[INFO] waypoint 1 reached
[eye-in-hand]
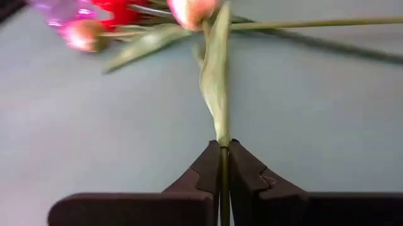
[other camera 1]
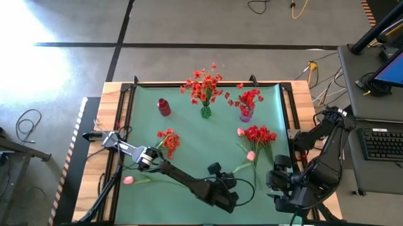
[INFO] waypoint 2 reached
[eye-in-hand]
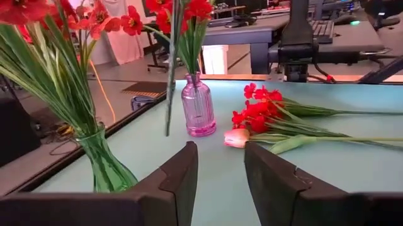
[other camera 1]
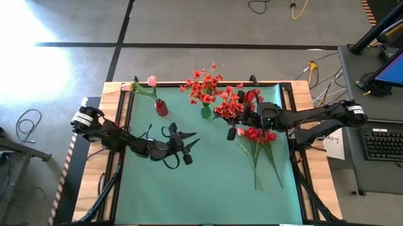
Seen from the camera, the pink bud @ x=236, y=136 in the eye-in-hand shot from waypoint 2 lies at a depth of 36.3 cm.
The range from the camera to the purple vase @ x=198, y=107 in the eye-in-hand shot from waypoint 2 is 40.4 cm.
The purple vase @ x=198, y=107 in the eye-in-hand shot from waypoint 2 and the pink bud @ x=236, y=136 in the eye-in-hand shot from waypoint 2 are 9.5 cm apart.
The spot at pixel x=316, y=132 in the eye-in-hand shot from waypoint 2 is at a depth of 35.9 cm.
